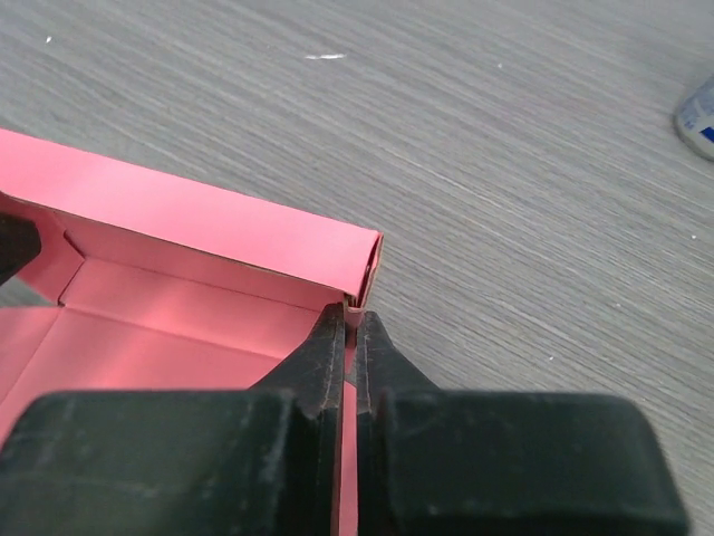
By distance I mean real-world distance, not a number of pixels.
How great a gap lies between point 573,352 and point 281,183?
0.162m

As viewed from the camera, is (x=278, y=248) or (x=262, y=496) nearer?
(x=262, y=496)

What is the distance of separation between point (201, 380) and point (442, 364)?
10.1 centimetres

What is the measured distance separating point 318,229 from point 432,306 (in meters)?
0.097

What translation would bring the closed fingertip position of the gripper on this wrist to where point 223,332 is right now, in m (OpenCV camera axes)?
(-0.054, 0.009, 0.034)

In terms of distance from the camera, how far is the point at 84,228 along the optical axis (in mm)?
160

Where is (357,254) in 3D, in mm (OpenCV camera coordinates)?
(0, -4, 119)

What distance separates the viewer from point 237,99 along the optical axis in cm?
24.4

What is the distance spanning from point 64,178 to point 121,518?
0.118 meters

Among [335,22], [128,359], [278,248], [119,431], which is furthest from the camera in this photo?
[335,22]

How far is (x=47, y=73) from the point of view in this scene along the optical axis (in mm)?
238

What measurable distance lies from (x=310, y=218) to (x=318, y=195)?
102 millimetres

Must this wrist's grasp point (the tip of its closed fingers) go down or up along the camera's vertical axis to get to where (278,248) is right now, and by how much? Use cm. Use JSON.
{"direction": "up", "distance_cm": 2.3}

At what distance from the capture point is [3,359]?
170 millimetres

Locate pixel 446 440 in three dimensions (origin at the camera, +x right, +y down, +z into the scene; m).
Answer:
(0.007, 0.013, 0.034)

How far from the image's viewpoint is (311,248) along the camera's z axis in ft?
0.388

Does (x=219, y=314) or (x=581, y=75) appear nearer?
(x=219, y=314)

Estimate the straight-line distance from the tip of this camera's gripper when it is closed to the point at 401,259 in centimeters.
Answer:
6.9

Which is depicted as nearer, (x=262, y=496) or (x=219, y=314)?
(x=262, y=496)

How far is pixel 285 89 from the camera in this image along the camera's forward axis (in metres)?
0.251

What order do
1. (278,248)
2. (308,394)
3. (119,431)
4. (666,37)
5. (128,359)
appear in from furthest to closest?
(666,37), (128,359), (278,248), (308,394), (119,431)

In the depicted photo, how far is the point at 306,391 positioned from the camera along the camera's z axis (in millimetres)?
79

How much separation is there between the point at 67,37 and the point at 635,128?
1.128 feet

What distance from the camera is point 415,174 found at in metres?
0.234

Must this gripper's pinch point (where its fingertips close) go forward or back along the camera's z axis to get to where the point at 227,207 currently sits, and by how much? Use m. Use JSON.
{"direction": "back", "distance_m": 0.030}

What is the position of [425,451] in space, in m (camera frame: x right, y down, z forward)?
(0.006, 0.016, 0.038)

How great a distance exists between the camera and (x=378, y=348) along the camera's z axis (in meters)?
0.106
